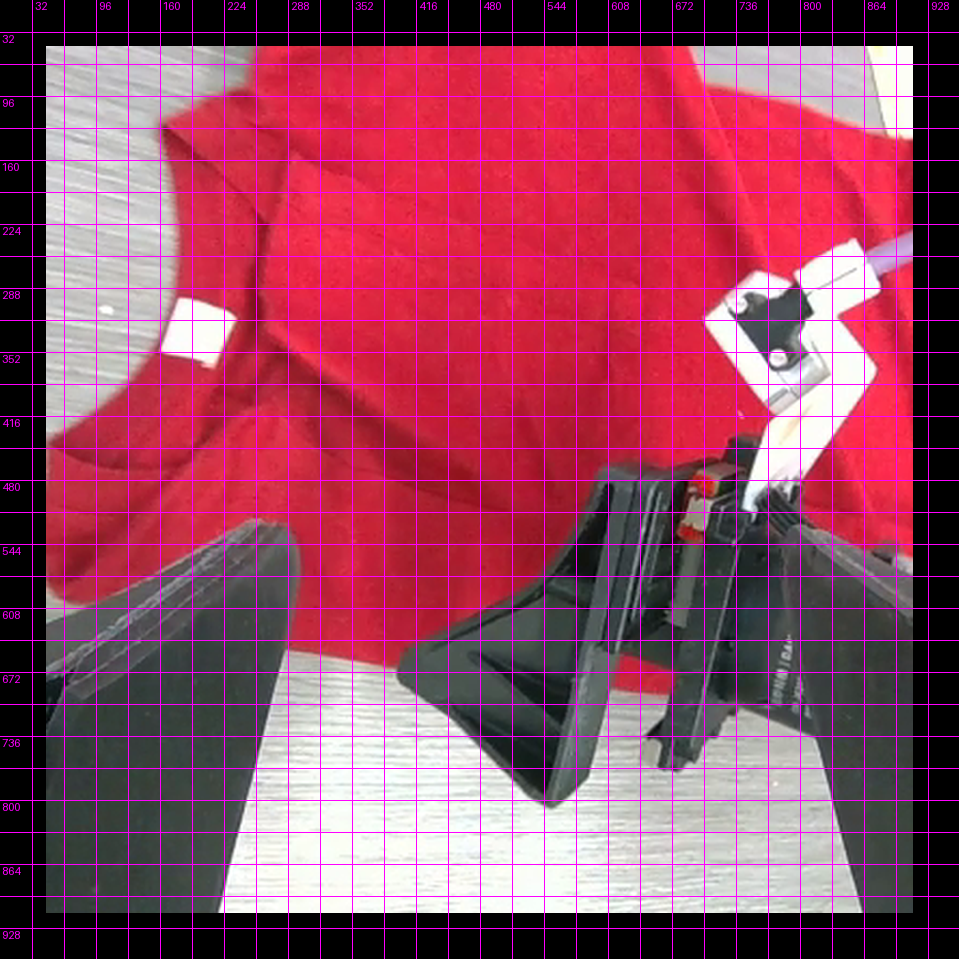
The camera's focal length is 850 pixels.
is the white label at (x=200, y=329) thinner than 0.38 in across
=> No.
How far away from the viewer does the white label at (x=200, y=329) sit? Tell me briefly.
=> Roughly 13.9 in from the viewpoint.
